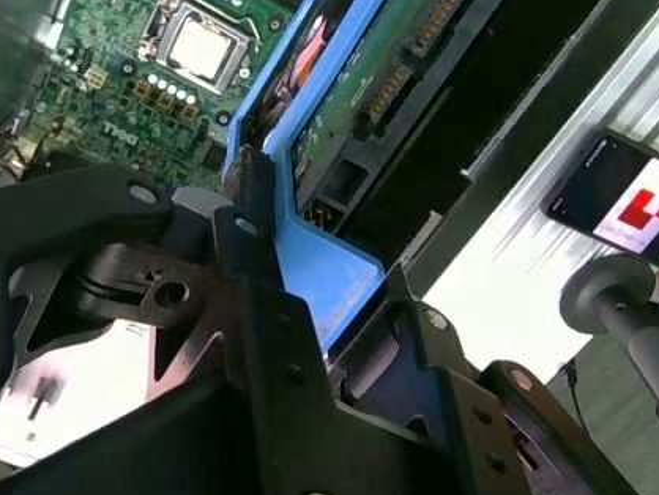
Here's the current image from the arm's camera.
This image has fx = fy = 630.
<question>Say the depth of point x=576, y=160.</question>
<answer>49.9 centimeters</answer>
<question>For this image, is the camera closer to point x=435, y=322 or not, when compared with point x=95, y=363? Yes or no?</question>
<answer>yes</answer>
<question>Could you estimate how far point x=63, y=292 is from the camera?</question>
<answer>10.0 centimeters</answer>
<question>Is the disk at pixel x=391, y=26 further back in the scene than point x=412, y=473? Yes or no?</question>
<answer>yes</answer>
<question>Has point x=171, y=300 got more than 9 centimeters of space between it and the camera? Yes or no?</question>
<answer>yes</answer>
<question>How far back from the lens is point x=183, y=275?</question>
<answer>10.8 centimeters</answer>
